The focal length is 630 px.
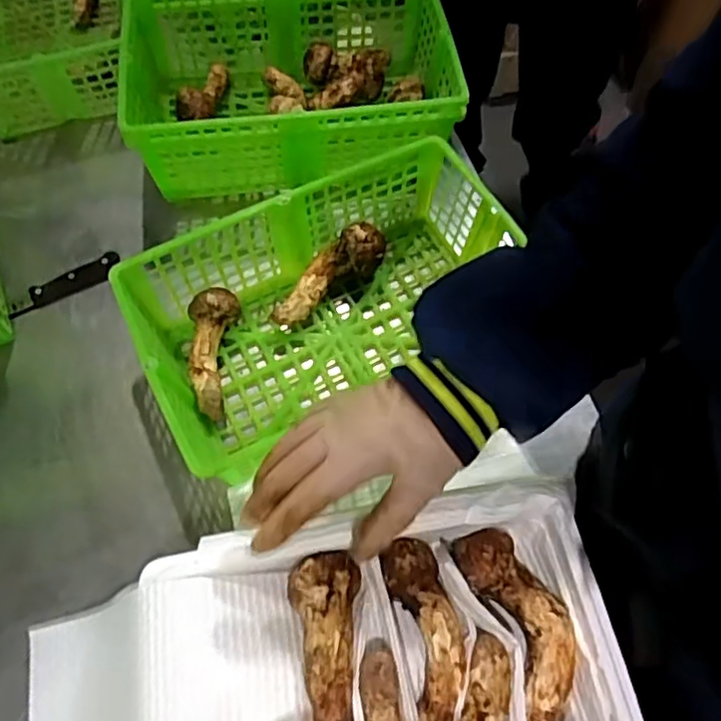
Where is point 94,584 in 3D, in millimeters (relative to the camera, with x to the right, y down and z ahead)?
(-225, 190, 533)

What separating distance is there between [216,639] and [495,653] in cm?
17.9

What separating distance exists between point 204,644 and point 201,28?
0.639 metres

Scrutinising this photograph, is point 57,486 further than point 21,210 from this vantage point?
No

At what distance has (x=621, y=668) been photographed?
39.3 centimetres

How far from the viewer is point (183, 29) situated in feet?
2.318

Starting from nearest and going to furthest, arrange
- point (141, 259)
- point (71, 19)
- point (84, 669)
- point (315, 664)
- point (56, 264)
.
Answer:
point (315, 664), point (84, 669), point (141, 259), point (56, 264), point (71, 19)

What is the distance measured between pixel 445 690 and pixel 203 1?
69.8 centimetres

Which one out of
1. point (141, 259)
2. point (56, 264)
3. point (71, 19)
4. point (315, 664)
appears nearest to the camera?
point (315, 664)

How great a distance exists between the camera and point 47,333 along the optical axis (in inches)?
24.72

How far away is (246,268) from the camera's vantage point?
0.627m

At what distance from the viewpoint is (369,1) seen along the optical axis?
70.4cm

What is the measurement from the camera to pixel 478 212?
593 millimetres

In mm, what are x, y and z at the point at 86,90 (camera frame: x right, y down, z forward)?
(-307, -303, 699)

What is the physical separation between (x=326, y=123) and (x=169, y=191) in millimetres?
193

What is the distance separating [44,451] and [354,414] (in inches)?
13.88

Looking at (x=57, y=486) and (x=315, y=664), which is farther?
(x=57, y=486)

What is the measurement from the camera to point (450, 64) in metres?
0.632

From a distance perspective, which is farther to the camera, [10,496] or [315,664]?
[10,496]

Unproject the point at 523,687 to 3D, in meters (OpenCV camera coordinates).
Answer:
(0.104, 0.209, 0.406)

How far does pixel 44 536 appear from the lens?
0.553m

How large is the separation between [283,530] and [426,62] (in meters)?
0.564

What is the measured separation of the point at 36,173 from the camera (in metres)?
0.726
